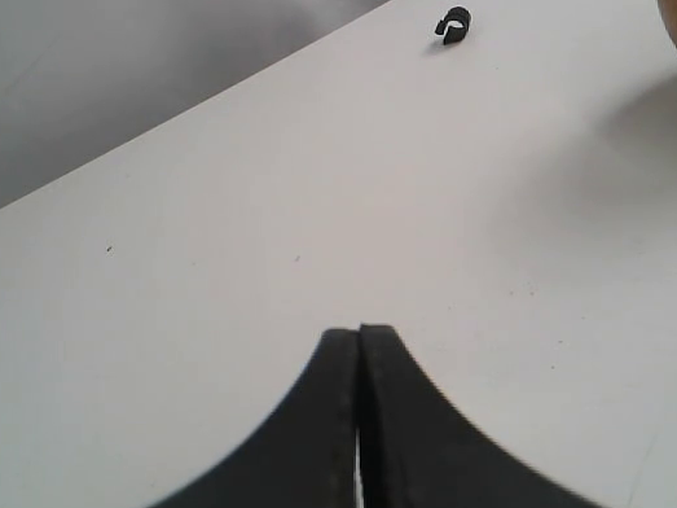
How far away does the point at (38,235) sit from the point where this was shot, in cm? About 58.9 cm from the camera.
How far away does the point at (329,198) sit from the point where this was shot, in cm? About 44.0 cm from the camera.
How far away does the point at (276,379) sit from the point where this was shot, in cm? About 34.9 cm from the camera.
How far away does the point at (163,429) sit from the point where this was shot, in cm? About 36.2 cm from the camera.
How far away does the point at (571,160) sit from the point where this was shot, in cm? About 36.1 cm from the camera.
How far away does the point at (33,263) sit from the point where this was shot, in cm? About 55.7 cm from the camera.
